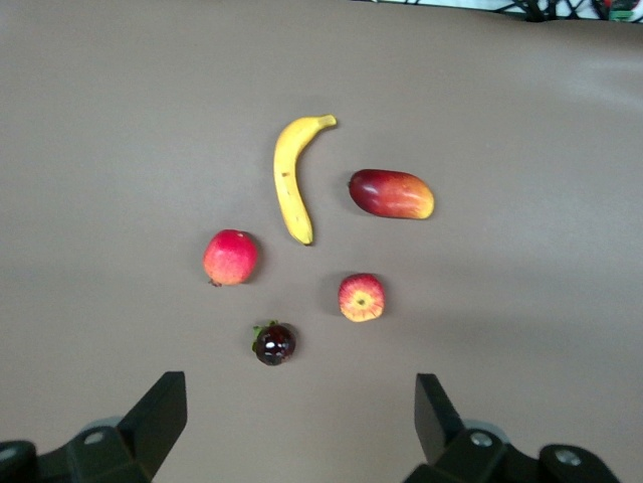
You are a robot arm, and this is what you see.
1. If the gripper ignored the item closer to the image's bottom edge, which of the apple near (x=361, y=298) or the banana near (x=290, y=179) would it pick?
The banana
2. A scanner reads this picture one horizontal line at a time, beginning with the top line. Which of the banana near (x=290, y=179) or the apple near (x=361, y=298) does it reach first?
The banana
